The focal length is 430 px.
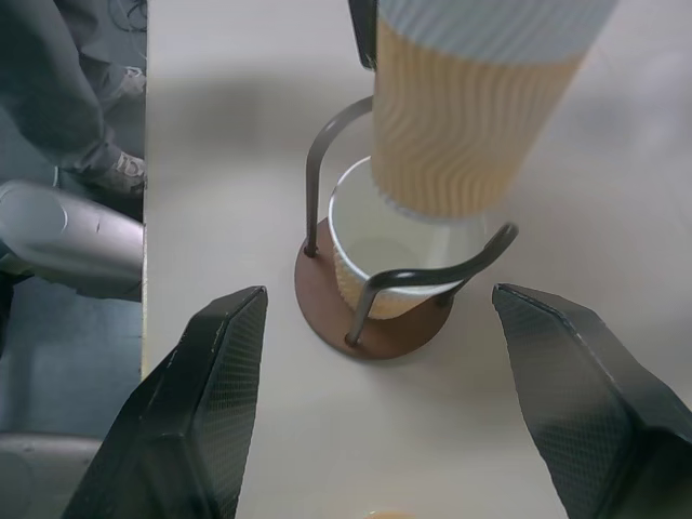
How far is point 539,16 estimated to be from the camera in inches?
3.31

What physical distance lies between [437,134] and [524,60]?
0.093 feet

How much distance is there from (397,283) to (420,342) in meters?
0.113

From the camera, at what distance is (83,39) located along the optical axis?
941mm

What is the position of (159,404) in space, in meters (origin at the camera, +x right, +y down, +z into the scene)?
(-0.026, 0.021, 0.061)

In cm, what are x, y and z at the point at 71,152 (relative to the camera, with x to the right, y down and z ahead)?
(-59.1, -23.5, 92.9)

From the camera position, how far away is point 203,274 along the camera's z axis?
0.908ft

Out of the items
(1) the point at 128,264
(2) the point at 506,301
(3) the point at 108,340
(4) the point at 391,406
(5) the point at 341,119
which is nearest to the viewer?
(2) the point at 506,301

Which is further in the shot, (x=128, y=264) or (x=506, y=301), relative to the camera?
(x=128, y=264)

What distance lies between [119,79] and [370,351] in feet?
3.641

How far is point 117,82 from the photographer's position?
1059 millimetres

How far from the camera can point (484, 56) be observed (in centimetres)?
9.1

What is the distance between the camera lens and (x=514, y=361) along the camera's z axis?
9.4 centimetres

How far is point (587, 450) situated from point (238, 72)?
34.5cm

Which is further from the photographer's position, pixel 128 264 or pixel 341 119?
pixel 128 264

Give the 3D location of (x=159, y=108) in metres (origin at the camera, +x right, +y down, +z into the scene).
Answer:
(-0.136, -0.113, 0.318)

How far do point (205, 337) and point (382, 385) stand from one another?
20.5 cm

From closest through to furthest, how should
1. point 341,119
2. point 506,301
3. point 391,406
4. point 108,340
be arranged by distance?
point 506,301 < point 341,119 < point 391,406 < point 108,340

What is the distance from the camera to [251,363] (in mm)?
88

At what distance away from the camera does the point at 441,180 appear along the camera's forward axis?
12.8 centimetres

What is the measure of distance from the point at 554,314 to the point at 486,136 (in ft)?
0.174

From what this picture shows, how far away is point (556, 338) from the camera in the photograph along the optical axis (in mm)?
76

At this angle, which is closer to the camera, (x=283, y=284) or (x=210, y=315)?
(x=210, y=315)
